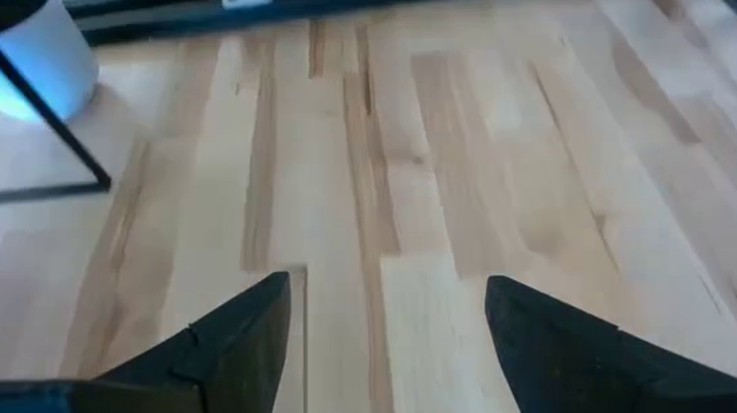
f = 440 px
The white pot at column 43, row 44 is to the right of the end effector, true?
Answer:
No.
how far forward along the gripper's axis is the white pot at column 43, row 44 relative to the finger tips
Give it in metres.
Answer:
0.256 metres.
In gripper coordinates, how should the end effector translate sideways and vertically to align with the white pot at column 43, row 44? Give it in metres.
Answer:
Left 0.245 metres, then up 0.066 metres.
